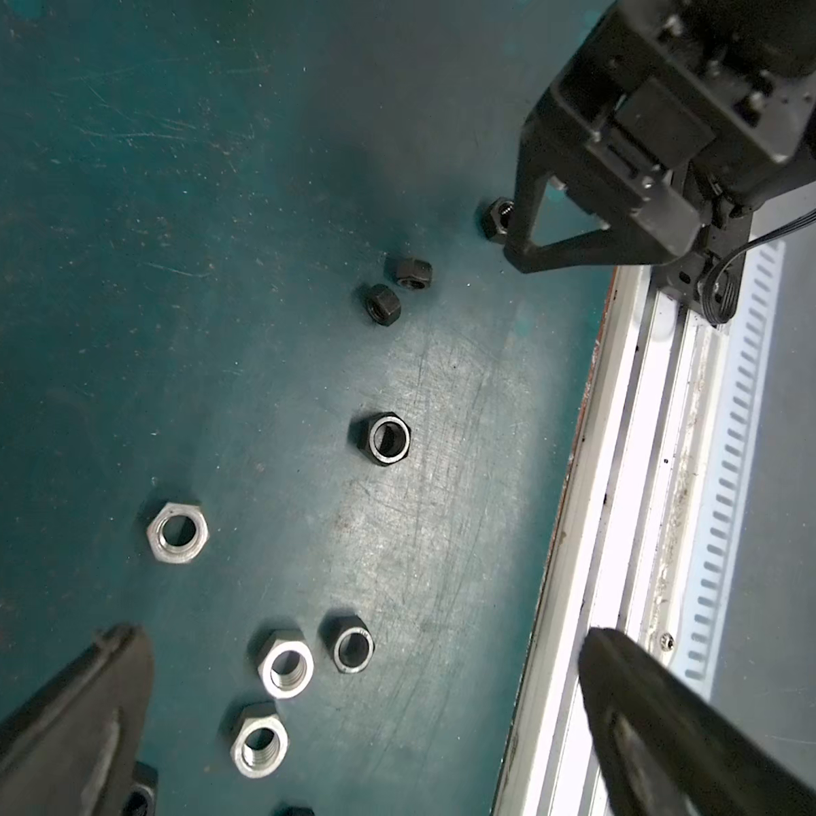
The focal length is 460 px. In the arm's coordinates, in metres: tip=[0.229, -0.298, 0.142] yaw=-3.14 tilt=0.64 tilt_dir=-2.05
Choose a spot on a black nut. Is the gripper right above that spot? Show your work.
Black nut: pixel (380, 298)
Where the gripper would land: (277, 530)
Error right in the picture: about 0.046 m
Error up in the picture: about 0.105 m
Picture right, in the arm's axes = (cos(yaw), sin(yaw)) = (cos(-3.14), sin(-3.14)) = (-1.000, -0.002)
Picture up, in the arm's axes = (-sin(yaw), cos(yaw)) = (0.002, -1.000)
Move = error right * picture right + error up * picture up = 0.046 * (-1.000, -0.002) + 0.105 * (0.002, -1.000) = (-0.046, -0.105) m
Target = tip + move = (0.229, -0.298) + (-0.046, -0.105) = (0.183, -0.403) m
Distance to move = sqrt((-0.046)^2 + (-0.105)^2) = 0.115 m
Lined up (within 0.02 m)? 0.115 >= 0.02, so no
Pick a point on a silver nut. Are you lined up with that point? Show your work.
Silver nut: pixel (262, 735)
Where the gripper would land: (277, 530)
Error right in the picture: about -0.005 m
Error up in the picture: about -0.087 m
Picture right, in the arm's axes = (cos(yaw), sin(yaw)) = (cos(-3.14), sin(-3.14)) = (-1.000, -0.002)
Picture up, in the arm's axes = (-sin(yaw), cos(yaw)) = (0.002, -1.000)
Move = error right * picture right + error up * picture up = -0.005 * (-1.000, -0.002) + (-0.087) * (0.002, -1.000) = (0.005, 0.087) m
Target = tip + move = (0.229, -0.298) + (0.005, 0.087) = (0.234, -0.211) m
Distance to move = sqrt(0.005^2 + 0.087^2) = 0.087 m
Lined up (within 0.02 m)? 0.087 >= 0.02, so no
